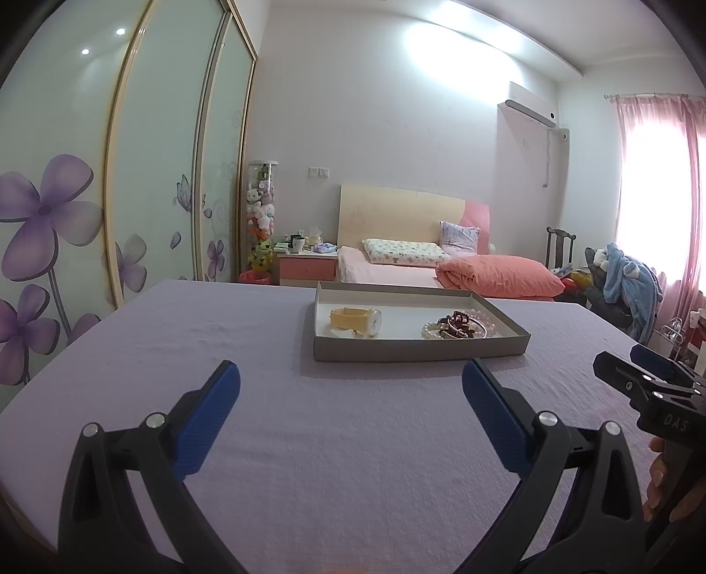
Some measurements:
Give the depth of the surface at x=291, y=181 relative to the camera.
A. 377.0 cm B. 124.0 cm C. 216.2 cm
C
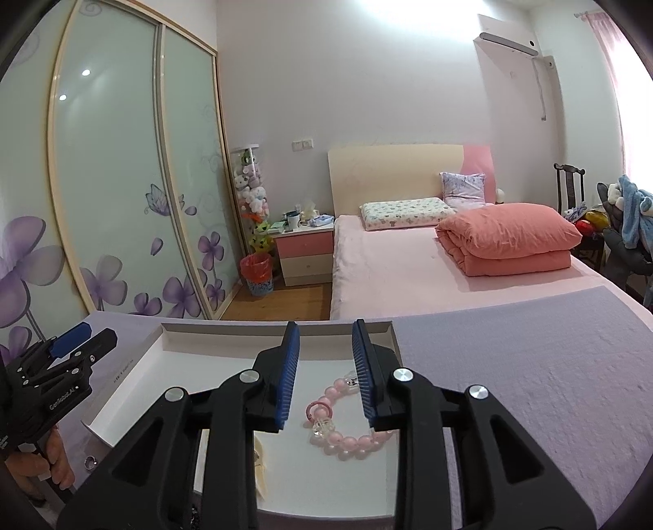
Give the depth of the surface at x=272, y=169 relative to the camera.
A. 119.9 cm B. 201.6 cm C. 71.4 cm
B
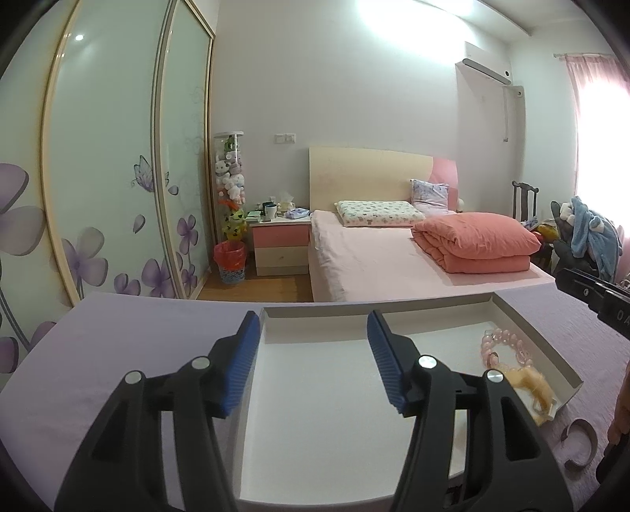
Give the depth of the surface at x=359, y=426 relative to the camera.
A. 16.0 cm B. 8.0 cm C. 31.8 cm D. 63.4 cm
A
